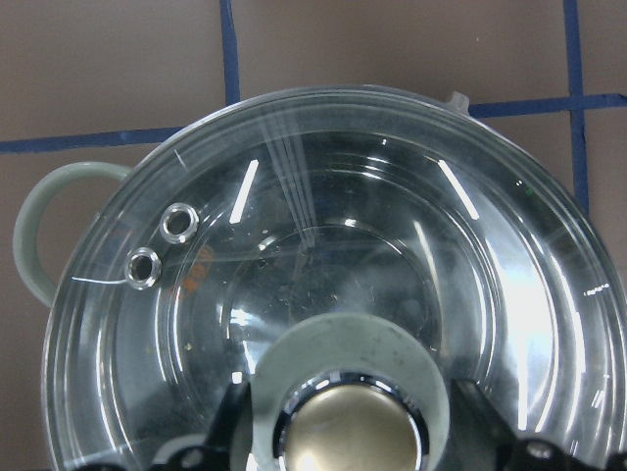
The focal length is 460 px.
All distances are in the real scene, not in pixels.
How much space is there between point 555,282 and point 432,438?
9.3 centimetres

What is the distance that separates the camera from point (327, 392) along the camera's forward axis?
13.1cm

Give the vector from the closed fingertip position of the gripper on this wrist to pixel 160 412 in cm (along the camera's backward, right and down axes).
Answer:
(-5.6, -8.5, 2.6)

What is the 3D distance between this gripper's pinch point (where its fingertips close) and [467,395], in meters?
0.042

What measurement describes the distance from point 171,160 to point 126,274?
0.054 metres

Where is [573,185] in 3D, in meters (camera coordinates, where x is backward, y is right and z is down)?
(-0.318, 0.180, -0.035)

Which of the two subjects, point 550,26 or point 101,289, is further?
point 550,26

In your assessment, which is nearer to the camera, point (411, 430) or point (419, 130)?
point (411, 430)

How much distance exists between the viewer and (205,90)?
1.051 ft

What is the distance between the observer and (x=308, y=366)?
0.144 m

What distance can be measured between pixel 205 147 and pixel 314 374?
0.342 ft

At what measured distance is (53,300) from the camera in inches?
7.37

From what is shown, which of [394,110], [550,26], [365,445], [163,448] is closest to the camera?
[365,445]

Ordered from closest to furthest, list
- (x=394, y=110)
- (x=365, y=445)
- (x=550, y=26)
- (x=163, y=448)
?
(x=365, y=445)
(x=394, y=110)
(x=163, y=448)
(x=550, y=26)

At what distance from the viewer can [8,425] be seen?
0.327 meters

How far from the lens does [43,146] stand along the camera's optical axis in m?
0.323

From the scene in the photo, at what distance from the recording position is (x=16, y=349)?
12.84 inches

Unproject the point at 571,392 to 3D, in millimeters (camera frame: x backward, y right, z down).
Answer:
(-194, 110, 67)

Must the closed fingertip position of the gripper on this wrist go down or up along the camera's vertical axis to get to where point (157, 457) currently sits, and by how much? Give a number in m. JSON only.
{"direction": "down", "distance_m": 0.046}

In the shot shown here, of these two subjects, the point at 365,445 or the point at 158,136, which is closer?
the point at 365,445

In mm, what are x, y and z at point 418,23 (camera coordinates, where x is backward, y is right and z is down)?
(-317, 72, -148)

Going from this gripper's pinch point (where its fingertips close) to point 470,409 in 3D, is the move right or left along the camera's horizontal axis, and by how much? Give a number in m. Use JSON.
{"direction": "right", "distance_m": 0.033}

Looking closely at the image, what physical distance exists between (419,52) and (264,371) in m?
0.256

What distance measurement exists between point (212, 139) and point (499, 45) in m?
0.233

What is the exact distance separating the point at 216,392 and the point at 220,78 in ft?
0.687

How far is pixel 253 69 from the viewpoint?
1.048 ft

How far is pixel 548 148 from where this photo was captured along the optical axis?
31.8 cm
